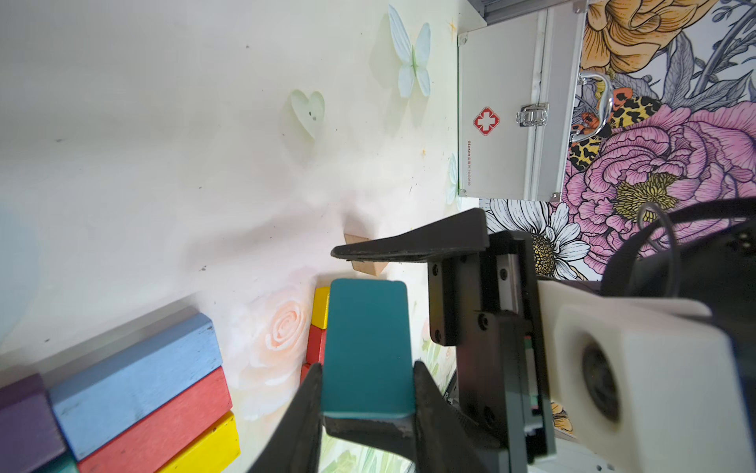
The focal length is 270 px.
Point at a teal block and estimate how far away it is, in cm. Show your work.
Pixel: (368, 385)
Edge pixels: (325, 349), (410, 349)
Size in pixels = 410 - 325 = 85 px
Physical size: about 3.1 cm
Depth = focal length * physical size / size in pixels = 270 * 3.1 / 85 = 9.8 cm
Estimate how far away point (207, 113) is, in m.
0.149
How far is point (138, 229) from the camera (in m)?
0.130
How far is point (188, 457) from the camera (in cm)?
14.5
